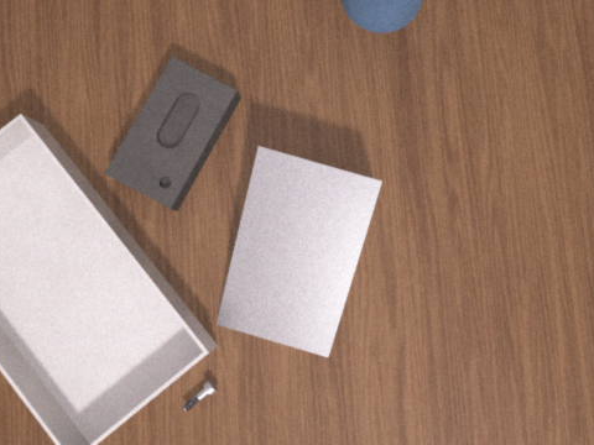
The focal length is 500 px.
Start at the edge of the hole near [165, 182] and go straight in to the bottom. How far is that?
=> About 4 mm.
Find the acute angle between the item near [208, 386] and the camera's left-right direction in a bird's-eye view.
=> About 39 degrees.
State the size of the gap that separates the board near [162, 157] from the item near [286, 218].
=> About 37 mm.
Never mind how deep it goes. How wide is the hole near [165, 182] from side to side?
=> About 8 mm.
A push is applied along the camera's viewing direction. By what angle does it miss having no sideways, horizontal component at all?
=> About 6 degrees.
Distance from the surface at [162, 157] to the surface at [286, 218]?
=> About 94 mm.
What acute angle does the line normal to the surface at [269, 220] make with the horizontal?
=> About 71 degrees.
